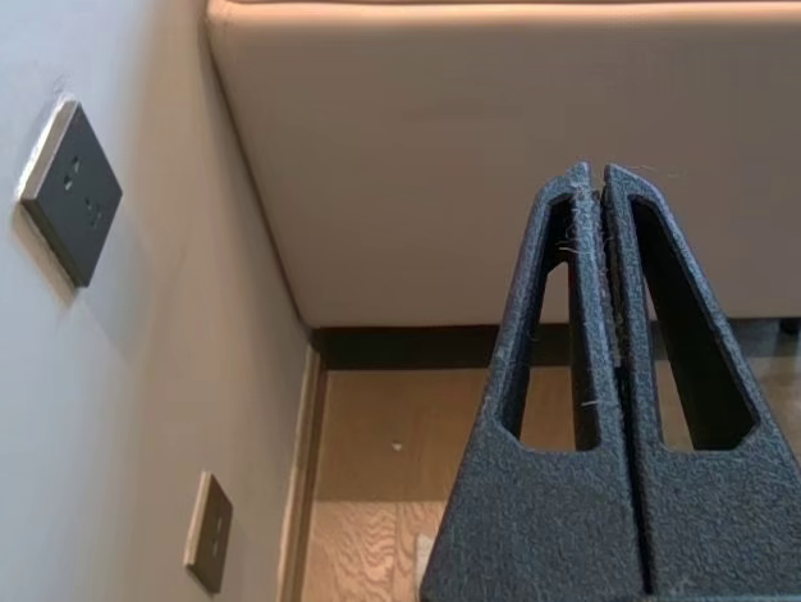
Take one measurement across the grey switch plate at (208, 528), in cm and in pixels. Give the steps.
Physical span ~ 8.9 cm
Endpoints: (201, 584), (216, 480)
Apparent span = sqrt((216 - 201)**2 + (584 - 480)**2) = 105 px
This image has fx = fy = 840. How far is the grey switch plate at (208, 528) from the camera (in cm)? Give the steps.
Depth = focal length * physical span / apparent span = 840 * 8.9 / 105 = 71.2 cm
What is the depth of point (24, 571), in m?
0.454
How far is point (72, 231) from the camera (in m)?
0.494
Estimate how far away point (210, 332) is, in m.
0.776
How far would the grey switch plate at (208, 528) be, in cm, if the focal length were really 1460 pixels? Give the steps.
Depth = focal length * physical span / apparent span = 1460 * 8.9 / 105 = 123.8 cm
